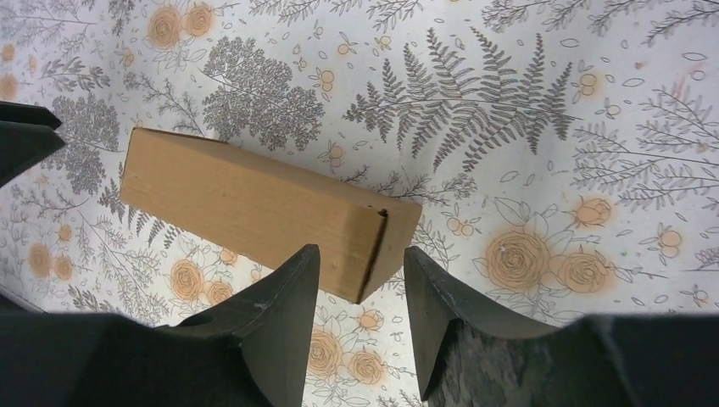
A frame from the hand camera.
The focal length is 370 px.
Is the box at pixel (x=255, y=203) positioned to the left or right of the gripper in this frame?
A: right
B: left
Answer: B
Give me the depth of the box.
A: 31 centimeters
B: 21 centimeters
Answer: B
